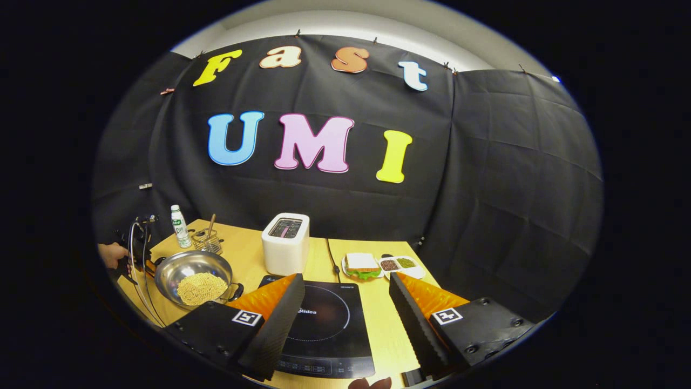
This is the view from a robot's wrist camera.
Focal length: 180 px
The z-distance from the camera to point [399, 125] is eighty-five centimetres.
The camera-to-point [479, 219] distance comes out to seventy-five centimetres.
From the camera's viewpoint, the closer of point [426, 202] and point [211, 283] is point [211, 283].
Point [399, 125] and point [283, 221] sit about eighty centimetres from each other.
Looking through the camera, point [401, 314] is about nine centimetres away.
